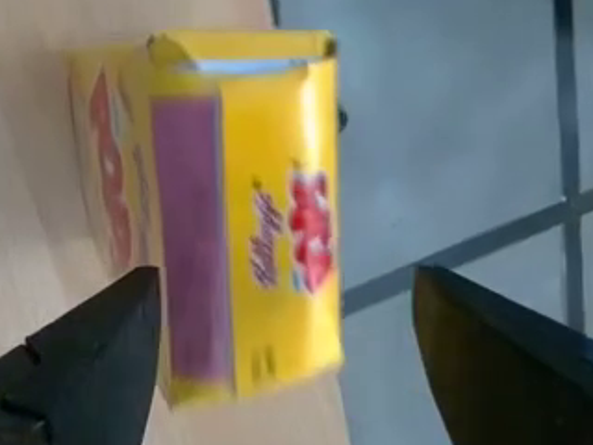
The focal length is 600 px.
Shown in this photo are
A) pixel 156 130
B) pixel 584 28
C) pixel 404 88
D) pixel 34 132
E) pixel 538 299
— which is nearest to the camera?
pixel 156 130

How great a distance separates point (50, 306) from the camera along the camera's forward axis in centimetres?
22.4

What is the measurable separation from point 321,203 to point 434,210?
1.519 metres

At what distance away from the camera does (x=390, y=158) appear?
1.485 meters

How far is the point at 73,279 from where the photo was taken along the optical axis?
0.225m

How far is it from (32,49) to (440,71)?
140.1cm

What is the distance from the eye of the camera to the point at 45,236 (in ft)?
0.707

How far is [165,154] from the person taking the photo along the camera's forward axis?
0.106 metres

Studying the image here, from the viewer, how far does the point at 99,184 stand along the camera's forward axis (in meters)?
0.174

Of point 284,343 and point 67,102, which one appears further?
point 67,102

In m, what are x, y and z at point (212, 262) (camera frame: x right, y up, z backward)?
(-0.016, -0.007, -0.112)

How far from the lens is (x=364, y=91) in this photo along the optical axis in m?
1.402

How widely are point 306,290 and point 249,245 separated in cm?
1.6

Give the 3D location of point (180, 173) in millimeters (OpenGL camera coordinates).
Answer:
(-21, 9, -107)

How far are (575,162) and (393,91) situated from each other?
2.262 ft

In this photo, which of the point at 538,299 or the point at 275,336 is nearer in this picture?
the point at 275,336

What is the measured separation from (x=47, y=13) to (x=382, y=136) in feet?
4.276

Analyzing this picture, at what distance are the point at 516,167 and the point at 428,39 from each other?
1.542 ft

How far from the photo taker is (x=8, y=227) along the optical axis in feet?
0.684

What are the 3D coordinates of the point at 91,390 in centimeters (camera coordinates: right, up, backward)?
(-2.4, -2.0, -7.0)

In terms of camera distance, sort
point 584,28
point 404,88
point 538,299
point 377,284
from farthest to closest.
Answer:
point 538,299, point 584,28, point 377,284, point 404,88

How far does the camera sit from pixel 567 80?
1710mm

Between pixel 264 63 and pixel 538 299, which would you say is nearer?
pixel 264 63
